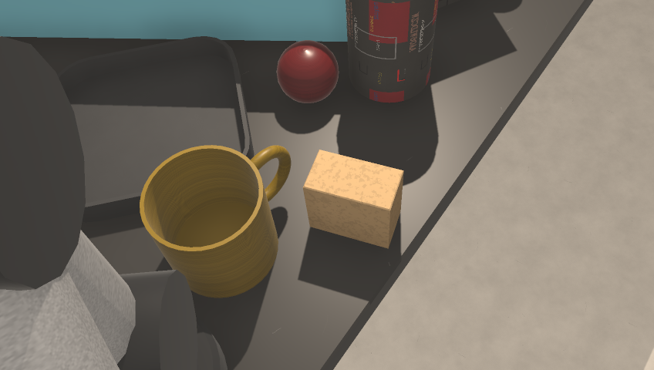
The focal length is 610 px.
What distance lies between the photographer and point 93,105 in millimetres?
586

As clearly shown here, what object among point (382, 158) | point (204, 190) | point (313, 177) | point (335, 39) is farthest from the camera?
point (335, 39)

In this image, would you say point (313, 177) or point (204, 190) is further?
point (204, 190)

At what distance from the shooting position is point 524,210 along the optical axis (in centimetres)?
150.6

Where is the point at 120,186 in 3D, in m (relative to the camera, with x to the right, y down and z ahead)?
(-0.180, 0.001, 0.533)

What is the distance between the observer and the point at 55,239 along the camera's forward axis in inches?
8.38

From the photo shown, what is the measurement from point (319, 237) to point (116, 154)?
0.675 feet

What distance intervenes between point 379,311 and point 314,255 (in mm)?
939

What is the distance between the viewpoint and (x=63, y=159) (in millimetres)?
225

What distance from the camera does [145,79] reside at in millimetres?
600

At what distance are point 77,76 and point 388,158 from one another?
316 millimetres

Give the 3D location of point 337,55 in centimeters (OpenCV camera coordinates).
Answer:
(1.0, -12.9, 60.6)

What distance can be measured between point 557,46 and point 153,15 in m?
0.408

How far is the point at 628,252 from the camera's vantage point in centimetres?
142.9

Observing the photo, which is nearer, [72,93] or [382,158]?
[382,158]

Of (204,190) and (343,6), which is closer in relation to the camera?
(204,190)

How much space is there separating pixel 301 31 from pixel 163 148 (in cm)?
18.0

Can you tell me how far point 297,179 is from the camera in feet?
1.734

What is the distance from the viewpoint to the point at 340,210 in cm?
46.1

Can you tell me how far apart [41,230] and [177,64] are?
1.411ft

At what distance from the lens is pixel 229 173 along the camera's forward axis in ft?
1.563

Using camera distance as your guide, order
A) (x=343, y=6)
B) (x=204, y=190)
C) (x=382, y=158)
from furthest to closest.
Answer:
(x=343, y=6), (x=382, y=158), (x=204, y=190)

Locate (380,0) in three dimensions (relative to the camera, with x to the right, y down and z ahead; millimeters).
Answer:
(41, -141, 464)
